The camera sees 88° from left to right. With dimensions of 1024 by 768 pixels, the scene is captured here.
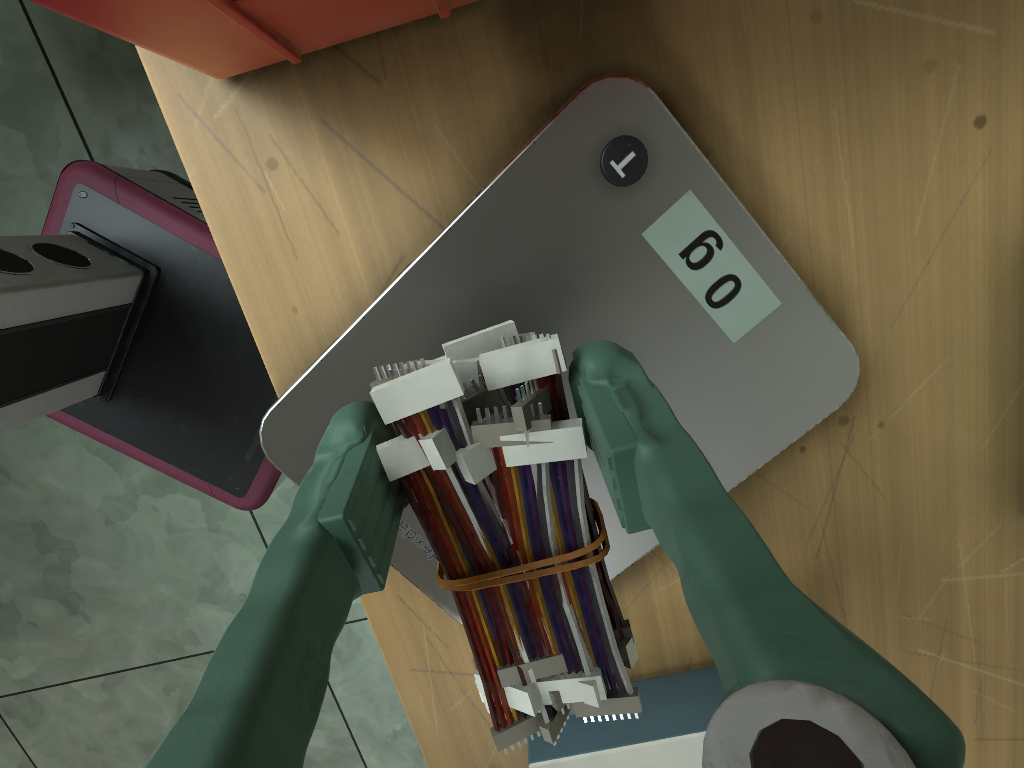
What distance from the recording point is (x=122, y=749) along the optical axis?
1.294 m

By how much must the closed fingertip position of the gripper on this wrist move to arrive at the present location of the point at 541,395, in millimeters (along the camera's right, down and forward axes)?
(13, -8, -15)

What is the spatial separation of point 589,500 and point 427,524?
0.041m

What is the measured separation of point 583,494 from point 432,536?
3.7 centimetres

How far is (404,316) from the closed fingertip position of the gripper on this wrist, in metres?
0.098

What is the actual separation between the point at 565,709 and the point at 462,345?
10.5cm

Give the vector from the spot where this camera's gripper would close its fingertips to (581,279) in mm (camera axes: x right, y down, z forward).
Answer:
(34, -52, 77)

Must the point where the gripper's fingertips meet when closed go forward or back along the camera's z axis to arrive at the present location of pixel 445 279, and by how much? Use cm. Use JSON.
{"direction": "forward", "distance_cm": 7.7}

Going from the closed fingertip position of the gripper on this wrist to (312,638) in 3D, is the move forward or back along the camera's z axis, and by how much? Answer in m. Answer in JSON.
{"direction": "back", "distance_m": 0.046}

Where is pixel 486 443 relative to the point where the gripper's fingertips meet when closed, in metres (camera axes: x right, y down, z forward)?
(0.000, 0.003, -0.016)

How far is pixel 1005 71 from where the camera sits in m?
0.206

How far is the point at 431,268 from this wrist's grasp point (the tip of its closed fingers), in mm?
98

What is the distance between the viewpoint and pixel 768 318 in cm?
21.6

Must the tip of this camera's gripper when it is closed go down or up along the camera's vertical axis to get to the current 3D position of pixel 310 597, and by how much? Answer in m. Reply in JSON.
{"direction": "down", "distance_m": 0.027}

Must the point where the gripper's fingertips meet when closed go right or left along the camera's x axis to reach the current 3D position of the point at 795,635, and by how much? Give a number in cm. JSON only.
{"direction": "right", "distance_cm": 3.8}

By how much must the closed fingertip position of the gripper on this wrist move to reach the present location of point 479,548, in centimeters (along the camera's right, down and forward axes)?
(-0.2, 3.0, -0.7)

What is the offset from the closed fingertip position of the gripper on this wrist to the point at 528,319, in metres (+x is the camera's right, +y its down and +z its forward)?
(0.013, -0.037, 0.082)

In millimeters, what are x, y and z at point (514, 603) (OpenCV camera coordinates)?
(1, 55, 133)

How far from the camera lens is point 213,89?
0.210 meters

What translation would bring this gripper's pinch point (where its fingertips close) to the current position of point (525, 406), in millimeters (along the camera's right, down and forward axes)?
(9, -5, -21)
